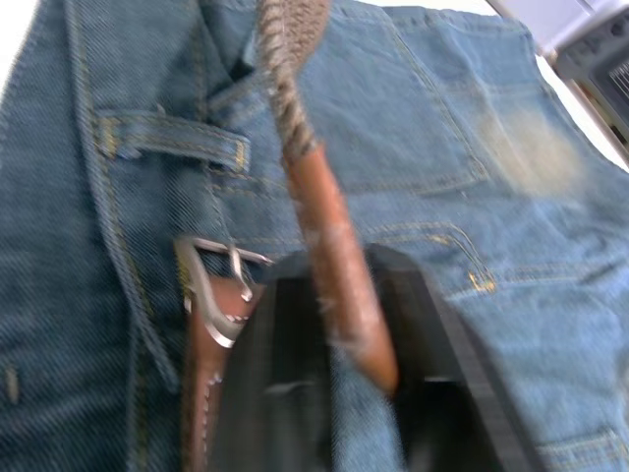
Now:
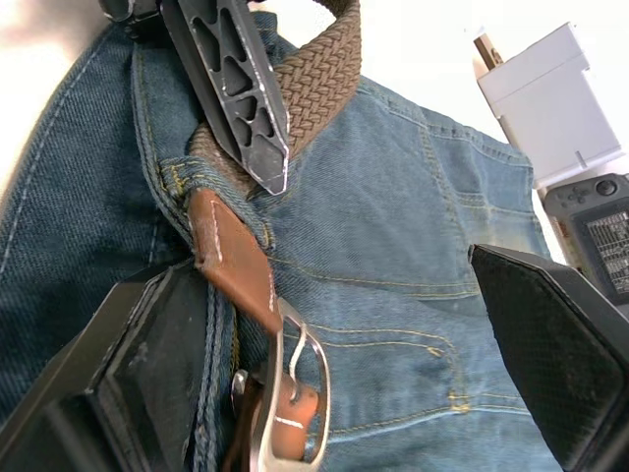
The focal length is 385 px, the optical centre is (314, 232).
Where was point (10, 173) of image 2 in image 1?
out of view
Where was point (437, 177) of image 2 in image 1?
[417, 72]
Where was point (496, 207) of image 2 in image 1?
[496, 86]
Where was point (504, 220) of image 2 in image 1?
[508, 97]
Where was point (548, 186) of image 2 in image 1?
[557, 48]
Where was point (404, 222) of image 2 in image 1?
[386, 125]
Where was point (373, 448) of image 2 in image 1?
hidden
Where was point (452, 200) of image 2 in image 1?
[439, 91]
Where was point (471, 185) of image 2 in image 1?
[460, 70]
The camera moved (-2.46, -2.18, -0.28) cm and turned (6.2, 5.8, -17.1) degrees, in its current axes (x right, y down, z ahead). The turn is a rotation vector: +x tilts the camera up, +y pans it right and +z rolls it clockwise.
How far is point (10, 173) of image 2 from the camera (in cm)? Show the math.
Match in image 1: out of view, so can't triangulate
Estimated depth ≈ 11.0 cm
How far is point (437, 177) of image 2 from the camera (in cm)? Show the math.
Match in image 1: (417, 72)
Lens distortion: small
With the camera's turn undone = (417, 72) rotated by (-6.2, -5.8, 17.1) degrees = (408, 151)
Shift in x = 408 − 437 = -29 px
Pixels from centre = 408 − 314 = 94 px
Depth = (focal length × move right − pixels from centre × move ahead) / shift = (385 × (-2.46) − 94 × (-0.28)) / (-29) = (-947.1 − (-26.32)) / (-29) = -920.78 / (-29) = 31.8 cm
